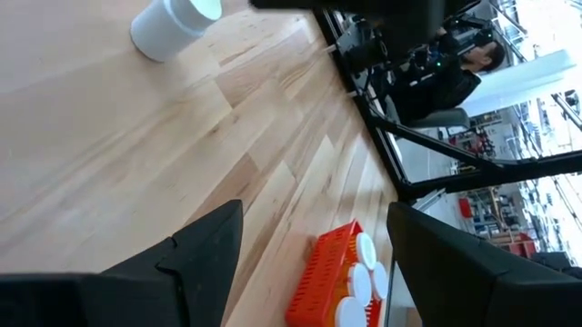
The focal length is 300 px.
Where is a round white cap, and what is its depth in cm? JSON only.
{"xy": [365, 243], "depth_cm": 35.6}
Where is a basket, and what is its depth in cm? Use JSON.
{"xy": [334, 257], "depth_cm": 34.1}
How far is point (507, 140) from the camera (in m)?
3.821
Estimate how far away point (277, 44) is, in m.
0.440
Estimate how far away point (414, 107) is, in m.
2.066
